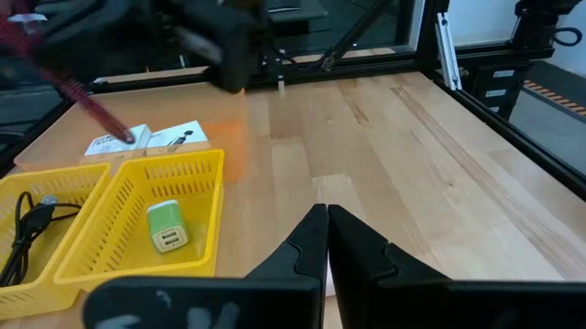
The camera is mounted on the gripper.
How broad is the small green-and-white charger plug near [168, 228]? 2.9 centimetres.
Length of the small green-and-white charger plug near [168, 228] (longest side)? 4.5 centimetres.
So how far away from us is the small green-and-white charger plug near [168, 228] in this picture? 27.1 centimetres.
